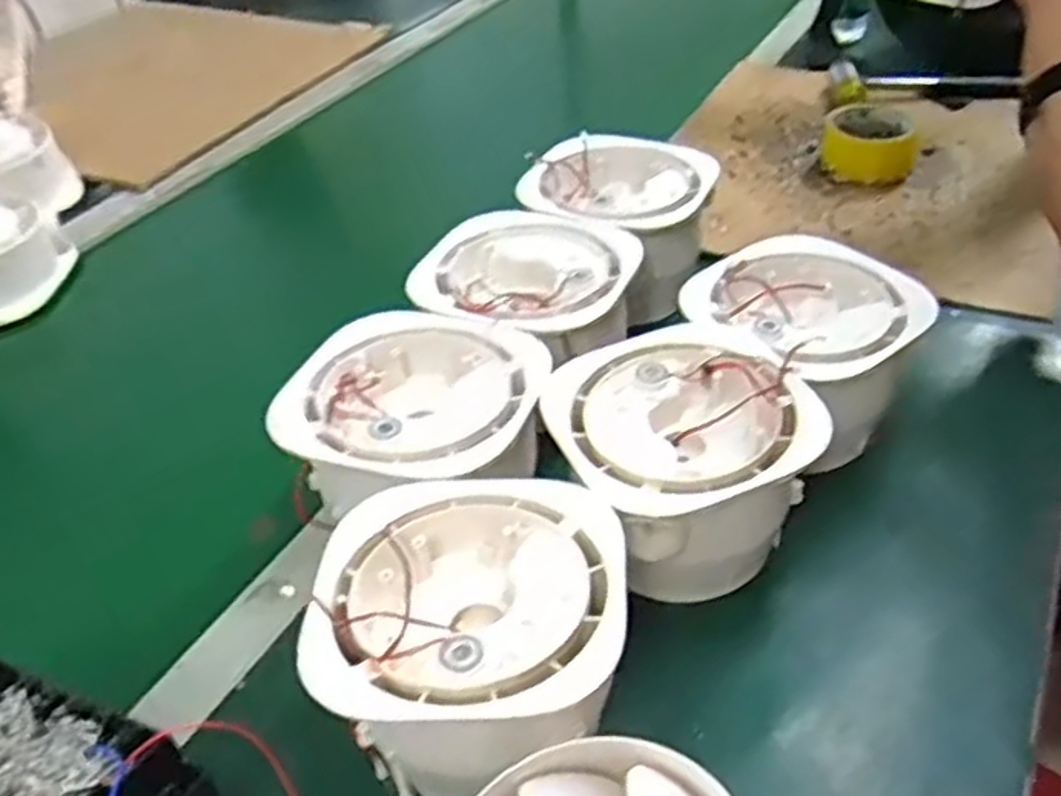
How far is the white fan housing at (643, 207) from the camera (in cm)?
74.5
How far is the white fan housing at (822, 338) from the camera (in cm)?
62.5
